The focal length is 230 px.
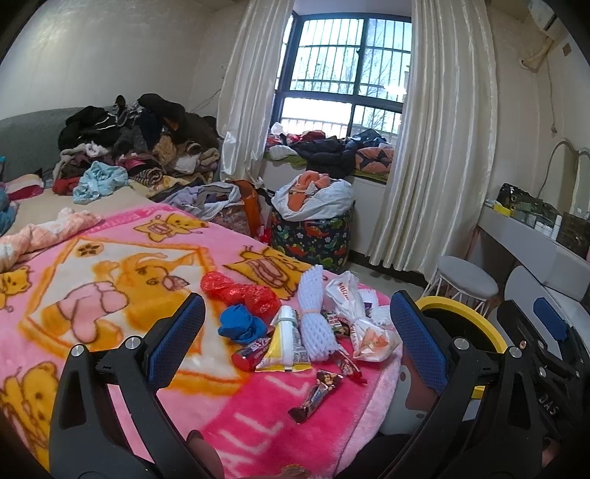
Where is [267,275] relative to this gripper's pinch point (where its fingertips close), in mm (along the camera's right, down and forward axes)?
(-57, 51, 336)

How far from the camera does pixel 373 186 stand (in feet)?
4.915

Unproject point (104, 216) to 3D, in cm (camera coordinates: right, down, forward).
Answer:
(-69.3, -6.3, 60.8)

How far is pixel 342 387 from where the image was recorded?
0.246 metres

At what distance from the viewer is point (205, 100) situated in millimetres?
1945

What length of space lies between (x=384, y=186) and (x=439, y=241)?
0.531 m

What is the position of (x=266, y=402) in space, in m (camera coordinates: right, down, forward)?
(-0.034, 0.195, 0.208)

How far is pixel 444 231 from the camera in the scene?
1.233 meters

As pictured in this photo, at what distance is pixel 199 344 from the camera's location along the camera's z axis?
0.269 metres

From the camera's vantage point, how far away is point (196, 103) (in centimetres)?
204.1

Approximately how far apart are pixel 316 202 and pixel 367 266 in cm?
71.4

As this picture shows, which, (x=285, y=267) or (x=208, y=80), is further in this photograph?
(x=208, y=80)

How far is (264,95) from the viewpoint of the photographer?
1.564 m

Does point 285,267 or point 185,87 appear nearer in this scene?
point 285,267

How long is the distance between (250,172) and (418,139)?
1.310m

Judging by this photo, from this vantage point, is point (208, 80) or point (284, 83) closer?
point (208, 80)

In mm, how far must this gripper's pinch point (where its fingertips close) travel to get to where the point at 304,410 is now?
173

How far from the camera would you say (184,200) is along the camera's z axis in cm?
130.2

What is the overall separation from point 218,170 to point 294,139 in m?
0.760

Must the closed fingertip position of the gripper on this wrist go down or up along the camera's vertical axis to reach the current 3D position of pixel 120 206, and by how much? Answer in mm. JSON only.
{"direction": "up", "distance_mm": 150}

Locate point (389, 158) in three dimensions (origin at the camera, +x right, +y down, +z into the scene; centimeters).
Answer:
(65.8, -52.4, 142.4)

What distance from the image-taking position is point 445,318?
16.18 inches

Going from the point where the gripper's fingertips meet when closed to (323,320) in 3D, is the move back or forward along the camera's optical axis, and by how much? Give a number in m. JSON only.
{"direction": "forward", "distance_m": 0.173}

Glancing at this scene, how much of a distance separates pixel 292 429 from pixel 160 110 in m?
1.856

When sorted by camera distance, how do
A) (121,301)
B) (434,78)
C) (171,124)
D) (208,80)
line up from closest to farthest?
1. (121,301)
2. (434,78)
3. (171,124)
4. (208,80)

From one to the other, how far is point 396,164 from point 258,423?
1.406 m

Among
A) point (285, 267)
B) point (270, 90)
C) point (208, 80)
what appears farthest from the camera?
point (208, 80)
